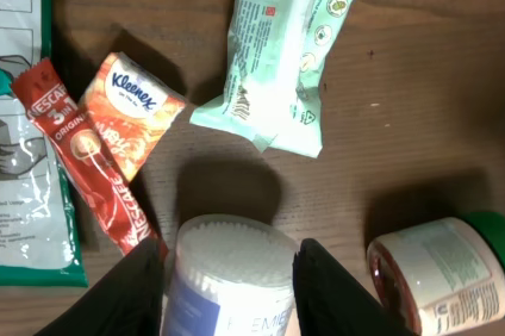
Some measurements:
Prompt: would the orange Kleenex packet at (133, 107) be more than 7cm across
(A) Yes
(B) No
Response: B

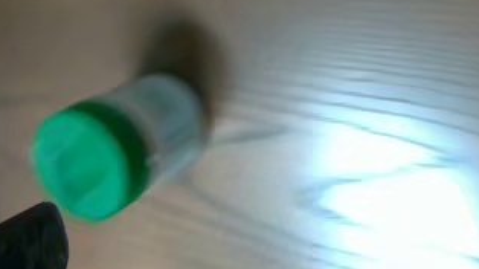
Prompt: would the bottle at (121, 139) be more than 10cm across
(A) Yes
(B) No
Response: B

